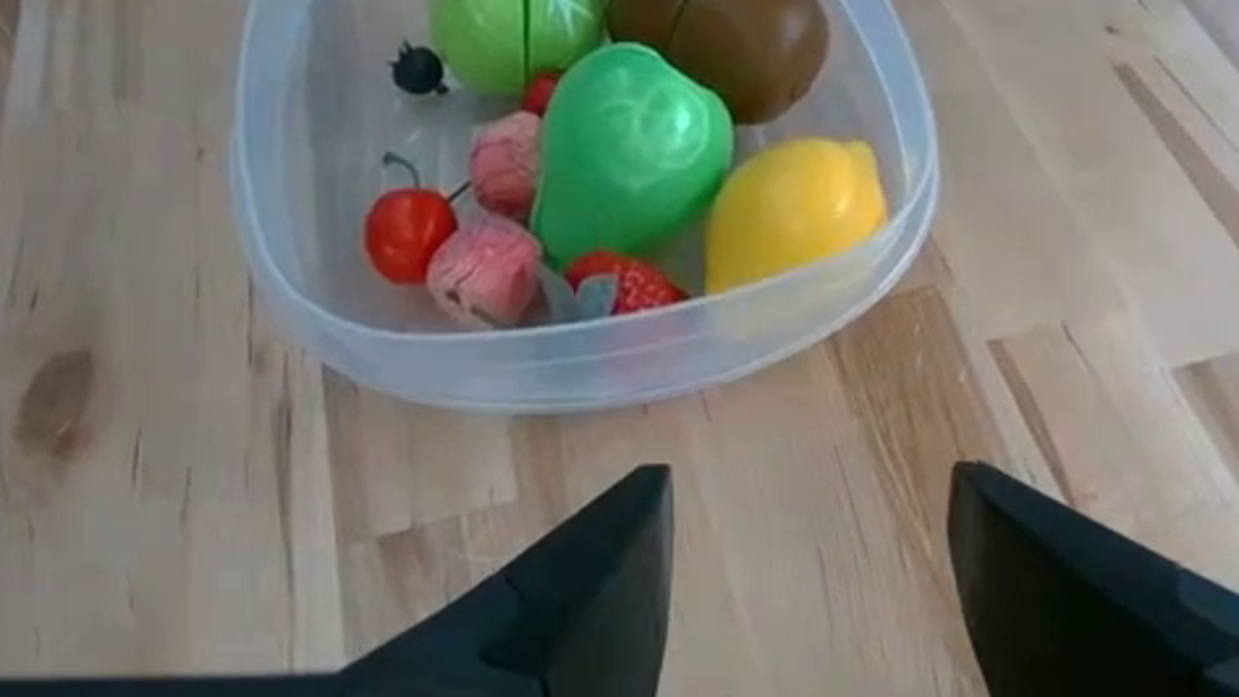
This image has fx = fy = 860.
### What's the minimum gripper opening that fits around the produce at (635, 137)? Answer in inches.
Something like 1.8 inches.

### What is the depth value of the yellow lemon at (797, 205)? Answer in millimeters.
It's roughly 213 millimeters from the lens.

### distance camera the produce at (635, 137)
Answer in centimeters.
21.1 centimeters.

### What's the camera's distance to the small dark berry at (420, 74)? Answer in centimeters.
26.4 centimeters or so.

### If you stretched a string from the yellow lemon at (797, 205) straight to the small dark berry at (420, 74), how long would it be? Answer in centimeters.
Somewhere around 13.4 centimeters.

